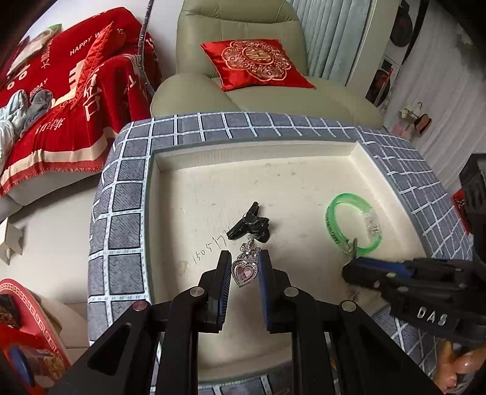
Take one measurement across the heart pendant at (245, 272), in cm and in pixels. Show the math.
True size: about 1.8 cm
Edge pixels: (238, 258), (250, 281)
Apparent size = sqrt((250 - 238)^2 + (281 - 258)^2) = 26 px
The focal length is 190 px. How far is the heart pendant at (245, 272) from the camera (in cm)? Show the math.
Distance from the camera = focal length * true size / apparent size = 190 * 1.8 / 26 = 13.2 cm
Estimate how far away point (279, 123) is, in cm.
29.5
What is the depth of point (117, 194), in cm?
17.2
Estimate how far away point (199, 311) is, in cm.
6.8
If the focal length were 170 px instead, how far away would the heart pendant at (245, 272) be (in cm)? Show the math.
Distance from the camera = focal length * true size / apparent size = 170 * 1.8 / 26 = 11.8 cm
